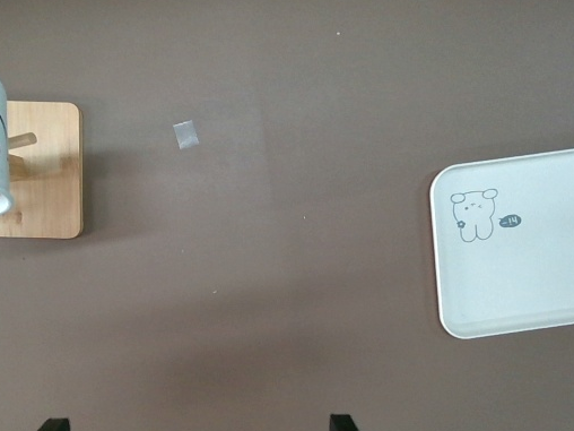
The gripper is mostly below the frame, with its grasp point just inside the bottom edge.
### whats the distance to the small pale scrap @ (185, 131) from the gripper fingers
Distance from the claw tips to the small pale scrap @ (185, 131) is estimated at 423 millimetres.

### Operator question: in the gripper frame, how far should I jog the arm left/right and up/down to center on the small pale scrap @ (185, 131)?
To center the small pale scrap @ (185, 131) on the tool axis, the gripper moves 44 millimetres left and 184 millimetres up.

